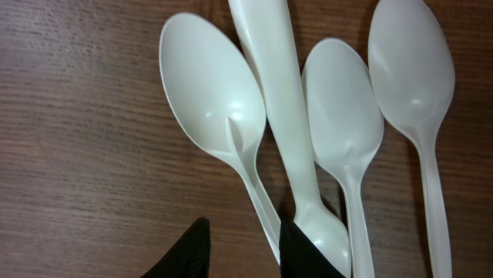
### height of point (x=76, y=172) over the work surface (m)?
0.000

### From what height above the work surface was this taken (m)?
0.114

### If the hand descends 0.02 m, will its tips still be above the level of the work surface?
Yes

